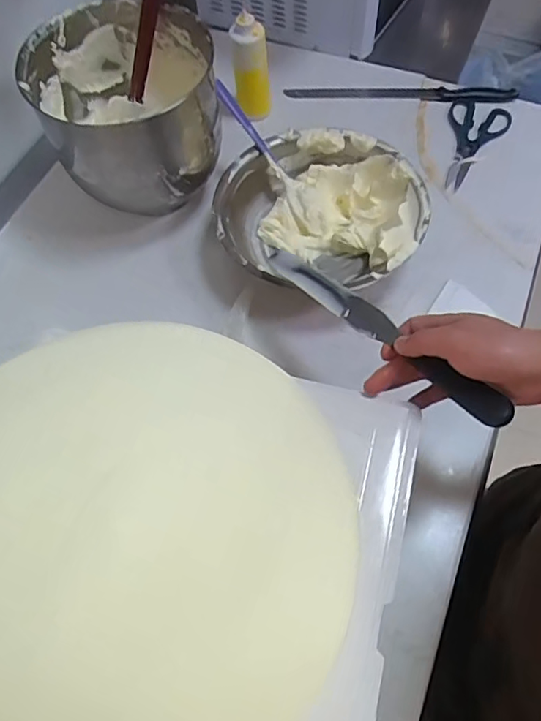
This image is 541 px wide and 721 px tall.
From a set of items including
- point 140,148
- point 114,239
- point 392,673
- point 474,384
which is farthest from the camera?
point 114,239

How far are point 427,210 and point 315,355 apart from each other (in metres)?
0.227

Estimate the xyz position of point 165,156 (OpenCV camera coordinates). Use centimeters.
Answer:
(-12.2, -23.9, 65.1)

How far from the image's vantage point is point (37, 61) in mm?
661

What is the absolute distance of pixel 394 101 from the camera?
87.0cm

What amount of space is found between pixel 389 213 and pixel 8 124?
57.3 centimetres

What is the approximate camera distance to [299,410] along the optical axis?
388 millimetres

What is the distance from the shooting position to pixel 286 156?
2.521 feet

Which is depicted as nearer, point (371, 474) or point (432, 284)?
point (371, 474)

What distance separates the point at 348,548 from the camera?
0.361 m

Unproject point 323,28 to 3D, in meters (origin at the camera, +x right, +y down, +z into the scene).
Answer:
(0.086, -0.534, 0.884)

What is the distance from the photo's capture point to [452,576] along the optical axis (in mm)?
556

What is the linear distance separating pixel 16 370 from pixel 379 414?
0.296m

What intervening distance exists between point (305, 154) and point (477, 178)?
0.250 meters

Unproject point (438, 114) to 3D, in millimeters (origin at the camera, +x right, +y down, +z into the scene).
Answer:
(262, -385, 856)

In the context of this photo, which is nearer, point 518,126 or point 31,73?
point 31,73

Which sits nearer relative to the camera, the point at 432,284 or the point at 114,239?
the point at 432,284

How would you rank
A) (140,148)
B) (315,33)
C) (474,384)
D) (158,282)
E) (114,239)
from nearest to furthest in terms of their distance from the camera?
(474,384) < (140,148) < (158,282) < (114,239) < (315,33)

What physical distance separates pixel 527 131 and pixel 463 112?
10.1cm

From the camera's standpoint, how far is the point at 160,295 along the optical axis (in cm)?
70.8

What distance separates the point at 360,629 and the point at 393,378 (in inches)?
8.40

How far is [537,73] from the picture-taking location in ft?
4.294

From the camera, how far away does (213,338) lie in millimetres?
408
